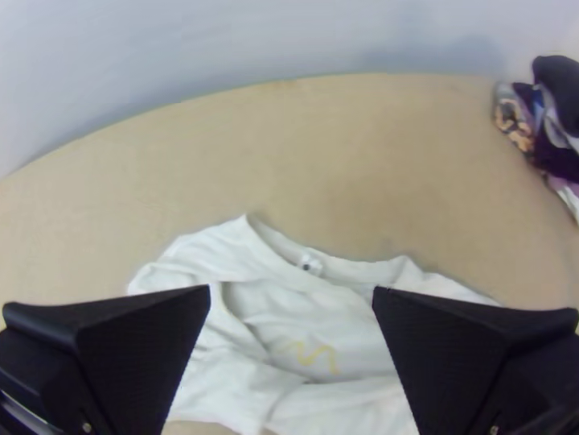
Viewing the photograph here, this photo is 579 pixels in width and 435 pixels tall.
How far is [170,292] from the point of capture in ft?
0.265

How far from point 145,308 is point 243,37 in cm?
38.6

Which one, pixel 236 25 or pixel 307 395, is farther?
pixel 236 25

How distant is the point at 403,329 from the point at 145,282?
0.258m

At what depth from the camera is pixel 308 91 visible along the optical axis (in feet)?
1.229

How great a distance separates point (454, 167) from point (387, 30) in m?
0.257

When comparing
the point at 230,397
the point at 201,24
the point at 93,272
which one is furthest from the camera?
the point at 201,24

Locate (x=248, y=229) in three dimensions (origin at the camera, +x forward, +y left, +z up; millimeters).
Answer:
(270, 40, -12)

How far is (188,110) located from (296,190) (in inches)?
7.90

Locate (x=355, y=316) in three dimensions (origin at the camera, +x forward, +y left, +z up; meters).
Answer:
(0.248, -0.063, -0.095)

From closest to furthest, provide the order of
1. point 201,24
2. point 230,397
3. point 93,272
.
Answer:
point 230,397 → point 93,272 → point 201,24

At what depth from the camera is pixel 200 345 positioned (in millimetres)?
235

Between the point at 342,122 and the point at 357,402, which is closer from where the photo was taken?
the point at 357,402

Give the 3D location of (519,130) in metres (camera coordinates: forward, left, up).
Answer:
(0.342, -0.400, 0.153)

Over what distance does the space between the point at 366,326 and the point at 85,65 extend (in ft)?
1.557

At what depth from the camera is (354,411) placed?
0.703ft

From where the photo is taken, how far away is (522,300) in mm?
255

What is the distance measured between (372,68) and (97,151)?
0.480 m

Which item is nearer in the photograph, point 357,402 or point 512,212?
point 357,402

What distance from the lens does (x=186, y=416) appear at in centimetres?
20.3

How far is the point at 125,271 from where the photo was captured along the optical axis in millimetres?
263

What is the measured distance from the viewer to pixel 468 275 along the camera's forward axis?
0.887 feet

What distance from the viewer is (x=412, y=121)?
0.360 m
